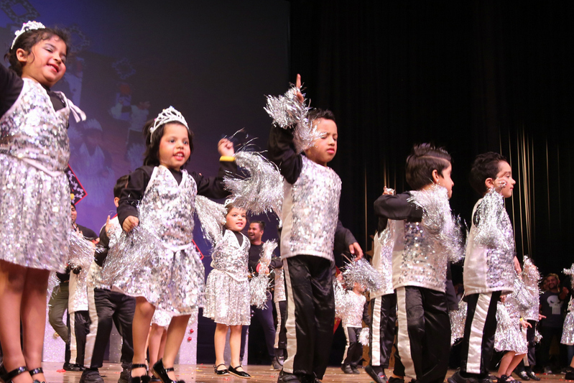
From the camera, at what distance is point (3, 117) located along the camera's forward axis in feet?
7.53

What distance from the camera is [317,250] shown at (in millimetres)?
2938

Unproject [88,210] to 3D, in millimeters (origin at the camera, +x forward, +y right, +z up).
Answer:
(7232, -2356, -222)

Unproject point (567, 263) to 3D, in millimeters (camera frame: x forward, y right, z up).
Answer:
(9313, 4272, -1094)

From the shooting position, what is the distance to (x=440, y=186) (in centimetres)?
318

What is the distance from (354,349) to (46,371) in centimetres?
360

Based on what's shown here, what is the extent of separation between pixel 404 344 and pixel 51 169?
5.83 feet

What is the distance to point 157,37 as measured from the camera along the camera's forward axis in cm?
827

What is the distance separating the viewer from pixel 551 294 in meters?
9.13

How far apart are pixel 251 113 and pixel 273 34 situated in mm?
1514

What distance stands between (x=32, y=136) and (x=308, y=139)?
1.25 m

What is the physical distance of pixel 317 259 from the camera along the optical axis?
2.97 meters

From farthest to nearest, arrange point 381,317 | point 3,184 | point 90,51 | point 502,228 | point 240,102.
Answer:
1. point 240,102
2. point 90,51
3. point 381,317
4. point 502,228
5. point 3,184

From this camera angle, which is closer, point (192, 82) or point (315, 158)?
point (315, 158)

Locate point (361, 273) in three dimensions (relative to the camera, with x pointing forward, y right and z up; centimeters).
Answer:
(341, 42, -46)

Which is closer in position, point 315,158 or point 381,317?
point 315,158

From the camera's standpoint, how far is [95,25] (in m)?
7.69

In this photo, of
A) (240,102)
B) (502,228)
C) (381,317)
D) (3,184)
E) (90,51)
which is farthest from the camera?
(240,102)

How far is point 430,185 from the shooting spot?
319 centimetres

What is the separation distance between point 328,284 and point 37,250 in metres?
1.39

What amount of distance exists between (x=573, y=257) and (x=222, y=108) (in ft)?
18.7

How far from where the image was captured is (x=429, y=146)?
3.33 meters
